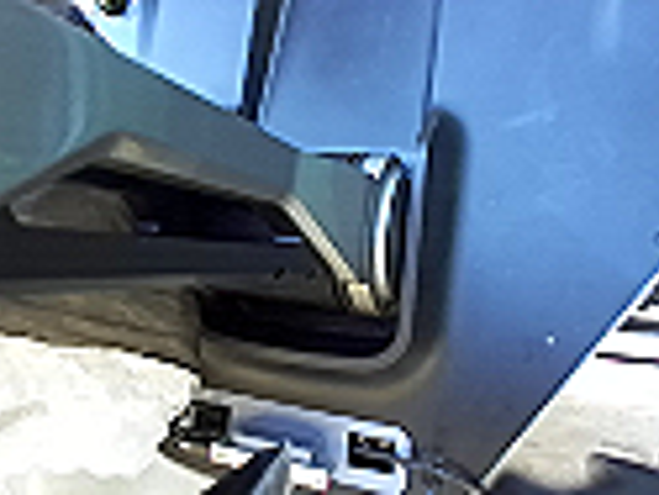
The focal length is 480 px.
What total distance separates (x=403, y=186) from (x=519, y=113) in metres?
0.122

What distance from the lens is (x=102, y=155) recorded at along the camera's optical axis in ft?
0.482

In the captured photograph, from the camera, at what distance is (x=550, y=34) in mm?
368

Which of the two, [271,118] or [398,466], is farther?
[271,118]

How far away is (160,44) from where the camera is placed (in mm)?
517

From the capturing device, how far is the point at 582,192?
34.7 centimetres

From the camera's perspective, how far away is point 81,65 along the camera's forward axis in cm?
13.5

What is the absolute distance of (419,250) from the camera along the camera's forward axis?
0.375m

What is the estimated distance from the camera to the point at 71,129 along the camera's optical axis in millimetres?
133

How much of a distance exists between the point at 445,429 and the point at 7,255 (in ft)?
1.044

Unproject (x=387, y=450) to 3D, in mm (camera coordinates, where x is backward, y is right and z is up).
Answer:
(-359, 44, -155)

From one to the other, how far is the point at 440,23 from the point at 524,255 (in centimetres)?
21.1

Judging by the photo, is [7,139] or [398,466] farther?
[398,466]

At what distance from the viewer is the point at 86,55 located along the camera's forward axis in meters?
0.136

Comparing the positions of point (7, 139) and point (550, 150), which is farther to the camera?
point (550, 150)

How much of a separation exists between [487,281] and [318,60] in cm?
26.8

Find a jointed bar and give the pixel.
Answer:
[181, 134]

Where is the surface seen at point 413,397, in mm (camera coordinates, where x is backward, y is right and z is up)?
(-371, 67, -119)
